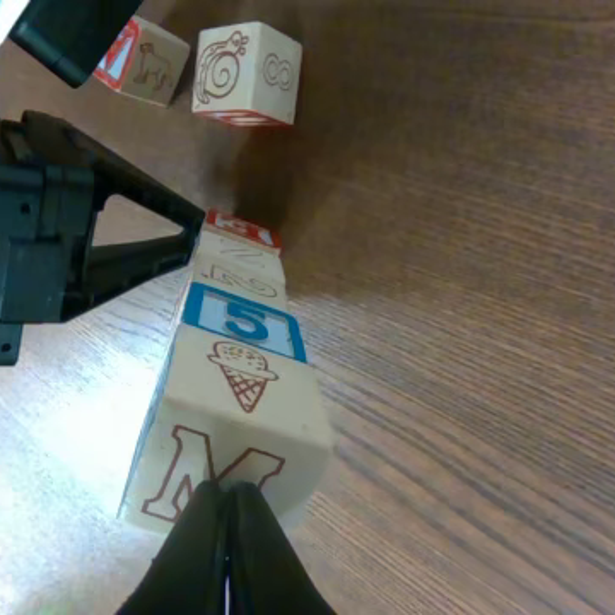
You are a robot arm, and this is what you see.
Laterally, the snail-printed cube at (x=248, y=53) lies away from the gripper tips by 0.007m right.
The forward distance from the fingertips along the tool axis to the snail-printed cube at (x=248, y=53) is 0.145m.
